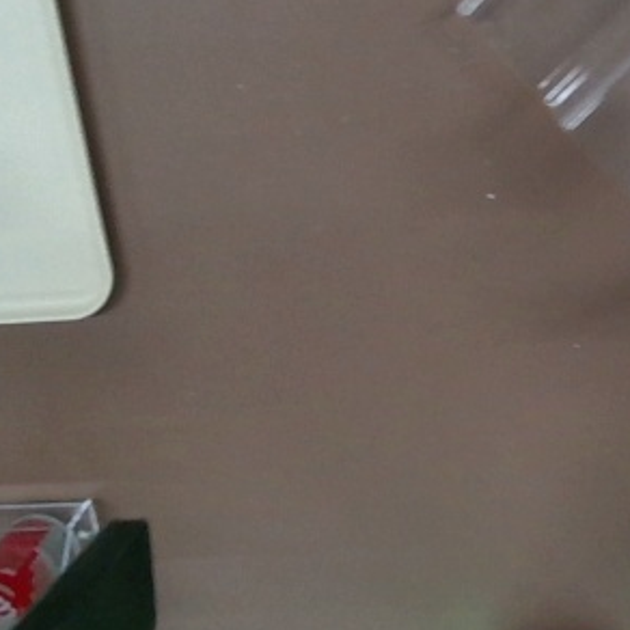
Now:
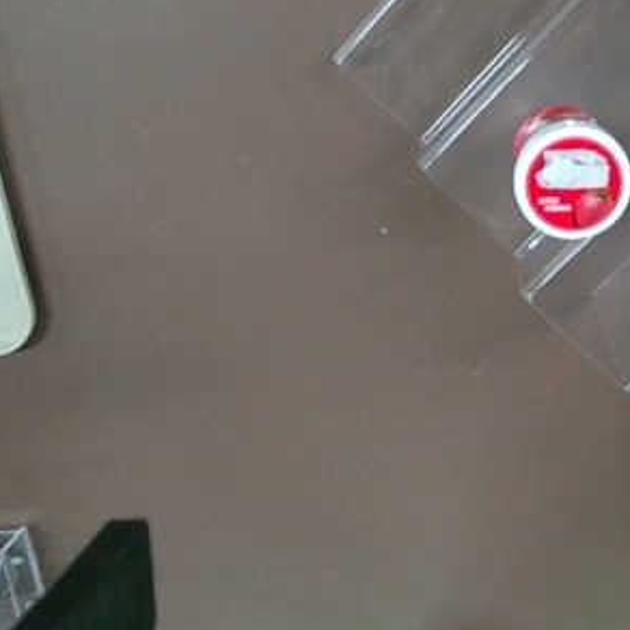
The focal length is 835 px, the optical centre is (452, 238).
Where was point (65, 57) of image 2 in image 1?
[160, 1]
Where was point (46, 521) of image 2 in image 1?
[112, 494]
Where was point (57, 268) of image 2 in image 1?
[138, 228]
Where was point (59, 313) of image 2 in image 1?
[138, 276]
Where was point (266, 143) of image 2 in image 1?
[372, 100]
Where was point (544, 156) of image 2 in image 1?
out of view
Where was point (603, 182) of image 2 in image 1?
out of view
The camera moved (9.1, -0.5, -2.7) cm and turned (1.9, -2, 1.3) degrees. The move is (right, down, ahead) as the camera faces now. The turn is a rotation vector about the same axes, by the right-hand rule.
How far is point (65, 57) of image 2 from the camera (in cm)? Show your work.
In image 1: (160, 1)
Lens distortion: small
With the camera's turn undone = (160, 1) rotated by (-1.9, 2, -1.3) degrees = (190, 39)
Disparity in x = 190 - 65 = 125 px
Pixels from centre = 190 - 452 = -262 px
Depth = (focal length * move right - pixels from centre * move ahead) / disparity = (835 * 9.1 - (-262) * (-2.7)) / 125 = (7598.5 - 707.4) / 125 = 6891.1 / 125 = 55.1 cm
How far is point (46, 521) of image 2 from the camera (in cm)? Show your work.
In image 1: (112, 494)
Lens distortion: small
With the camera's turn undone = (112, 494) rotated by (-1.9, 2, -1.3) degrees = (148, 528)
Disparity in x = 148 - 46 = 102 px
Pixels from centre = 148 - 452 = -304 px
Depth = (focal length * move right - pixels from centre * move ahead) / disparity = (835 * 9.1 - (-304) * (-2.7)) / 102 = (7598.5 - 820.8) / 102 = 6777.7 / 102 = 66.4 cm
